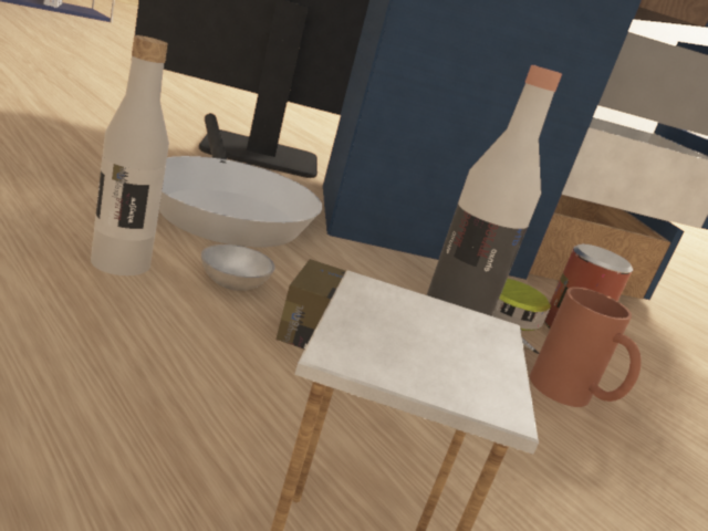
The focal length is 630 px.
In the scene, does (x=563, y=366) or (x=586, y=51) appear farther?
(x=586, y=51)

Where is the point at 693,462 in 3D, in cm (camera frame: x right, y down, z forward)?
(32.7, 19.1, 60.8)

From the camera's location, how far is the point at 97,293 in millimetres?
601

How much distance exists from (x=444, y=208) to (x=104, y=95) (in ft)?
2.655

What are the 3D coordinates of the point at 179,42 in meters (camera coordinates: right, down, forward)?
(-0.309, -0.395, 1.117)

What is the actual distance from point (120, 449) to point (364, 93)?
0.565 metres

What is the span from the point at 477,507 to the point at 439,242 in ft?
2.144

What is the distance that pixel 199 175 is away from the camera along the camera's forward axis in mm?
932

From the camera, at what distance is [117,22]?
2383 millimetres

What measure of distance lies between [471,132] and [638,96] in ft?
0.781

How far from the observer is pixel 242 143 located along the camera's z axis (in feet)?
3.981

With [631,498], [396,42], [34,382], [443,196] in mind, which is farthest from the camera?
[443,196]

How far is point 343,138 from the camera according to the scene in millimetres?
962

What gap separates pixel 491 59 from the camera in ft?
2.703

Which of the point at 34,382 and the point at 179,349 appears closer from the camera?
the point at 34,382

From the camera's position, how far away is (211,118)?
106.1 cm

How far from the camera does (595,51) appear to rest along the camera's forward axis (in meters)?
0.829
